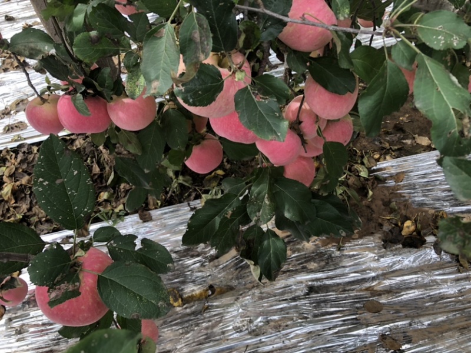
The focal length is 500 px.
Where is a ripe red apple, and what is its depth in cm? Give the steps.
Pixel: (86, 297)
Edges: (58, 323), (108, 255)
Apparent size = √((108 - 58)² + (323 - 255)²) = 84 px
Real size ≈ 7.8 cm
Depth = focal length · real size / apparent size = 500 · 7.8 / 84 = 46.4 cm
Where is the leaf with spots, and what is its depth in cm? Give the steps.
Pixel: (63, 185)
Edges: (48, 137), (78, 228)
Apparent size = √((78 - 48)² + (228 - 137)²) = 96 px
Real size ≈ 9.2 cm
Depth = focal length · real size / apparent size = 500 · 9.2 / 96 = 47.9 cm
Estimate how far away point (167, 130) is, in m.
0.569
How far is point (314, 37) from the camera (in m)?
0.394
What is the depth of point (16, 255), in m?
0.458
